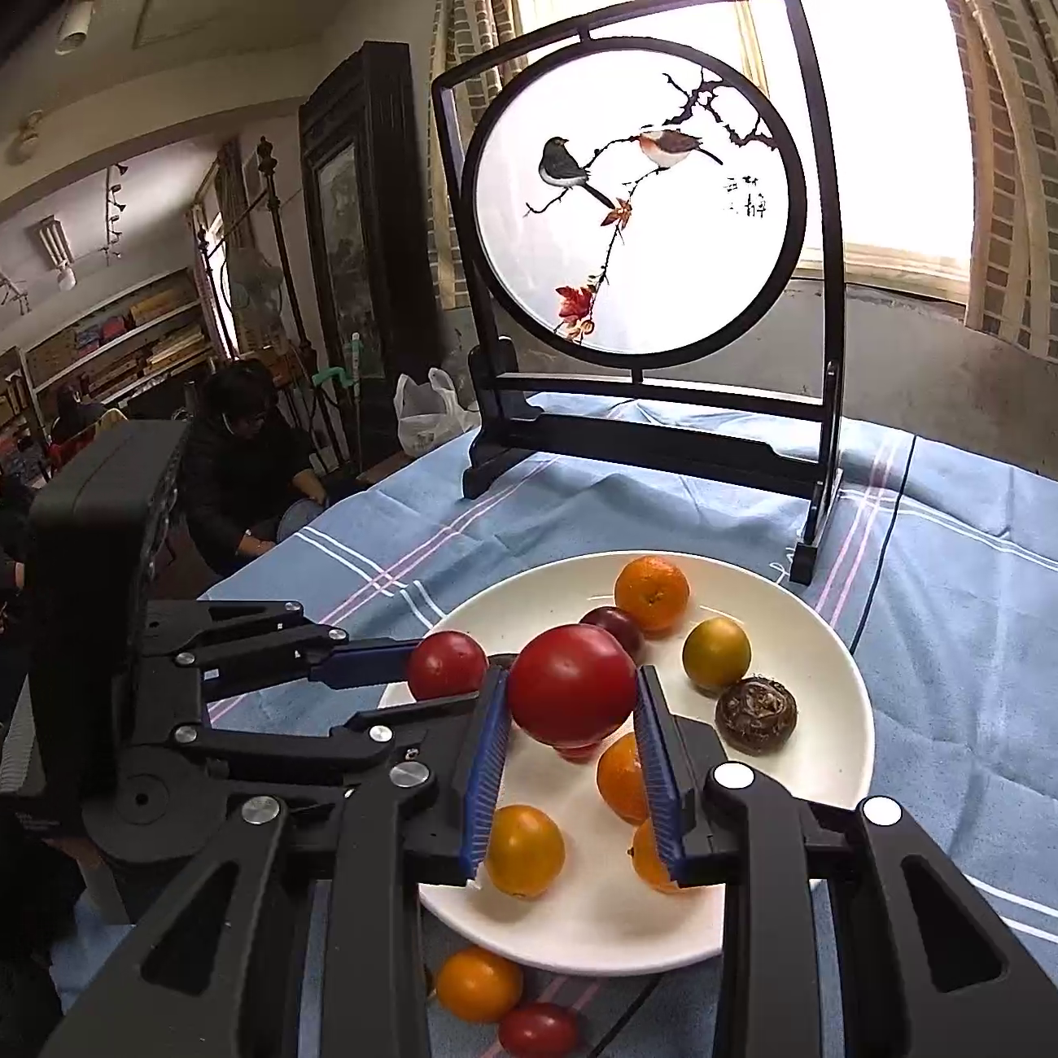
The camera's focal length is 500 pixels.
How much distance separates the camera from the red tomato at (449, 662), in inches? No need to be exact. Its depth is about 7 inches.
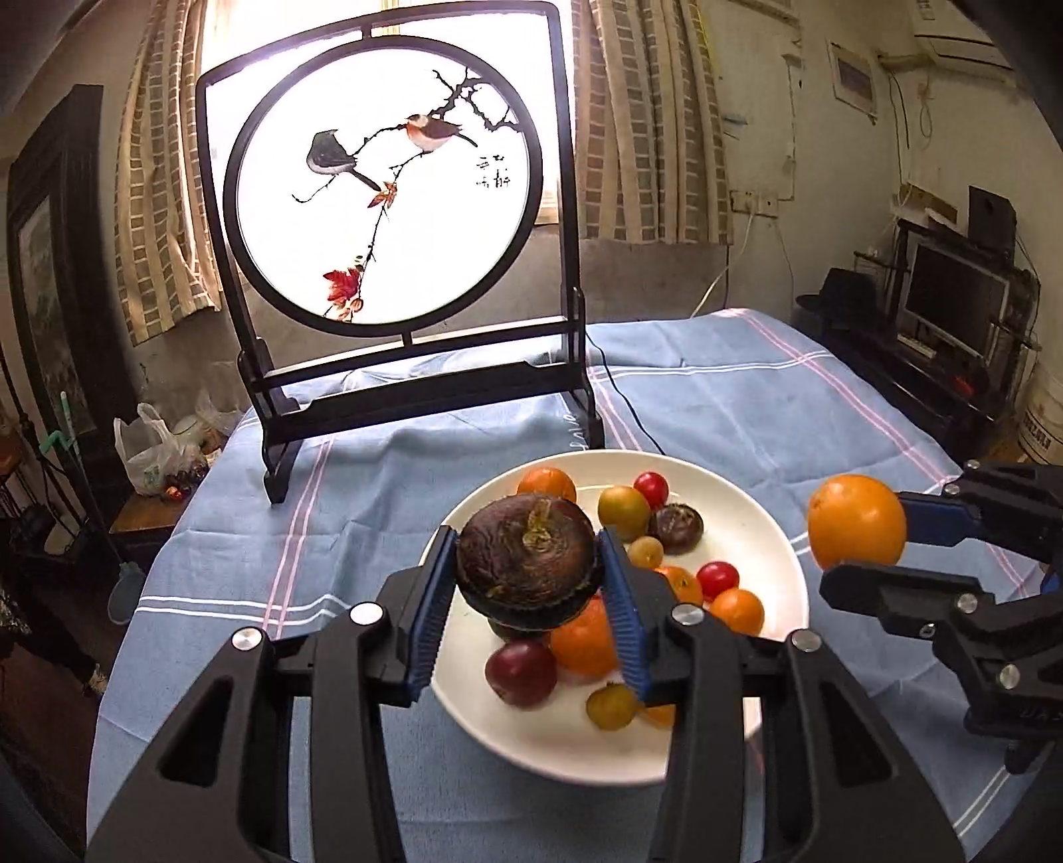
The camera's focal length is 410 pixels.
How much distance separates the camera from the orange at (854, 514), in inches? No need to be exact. Its depth is about 4 inches.
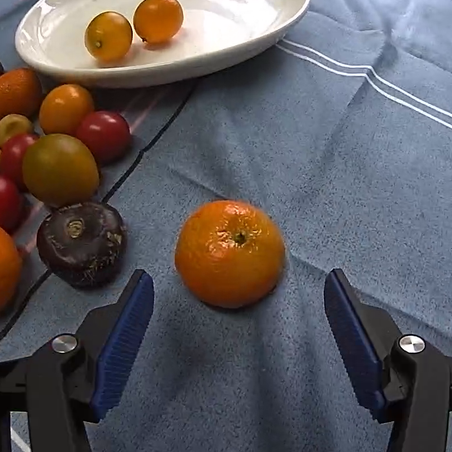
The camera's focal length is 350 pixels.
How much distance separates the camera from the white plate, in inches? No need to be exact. Its depth is about 12 inches.
